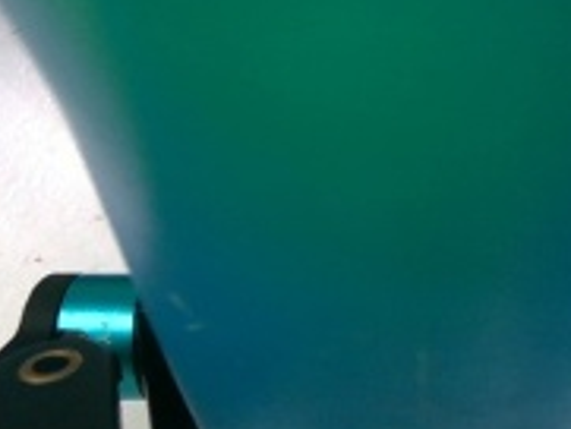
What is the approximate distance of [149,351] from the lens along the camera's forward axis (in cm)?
8.5

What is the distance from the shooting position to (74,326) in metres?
0.084

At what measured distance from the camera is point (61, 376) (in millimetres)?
70

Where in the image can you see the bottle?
[427,197]

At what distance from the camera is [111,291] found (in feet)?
0.289

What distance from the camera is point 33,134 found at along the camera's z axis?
26.2cm

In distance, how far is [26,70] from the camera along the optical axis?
290mm

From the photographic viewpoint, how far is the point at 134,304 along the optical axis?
0.282 feet
